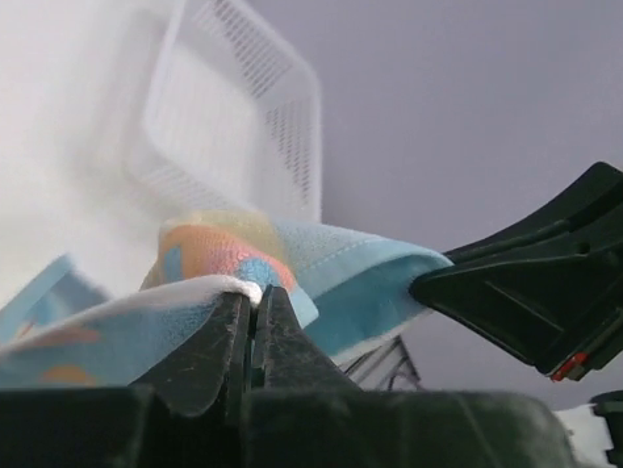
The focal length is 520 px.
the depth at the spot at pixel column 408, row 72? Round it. 80 cm
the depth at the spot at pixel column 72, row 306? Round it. 46 cm
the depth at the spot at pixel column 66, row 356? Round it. 15 cm
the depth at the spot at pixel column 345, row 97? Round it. 85 cm
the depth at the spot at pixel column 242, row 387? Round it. 8 cm
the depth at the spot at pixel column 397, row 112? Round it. 82 cm
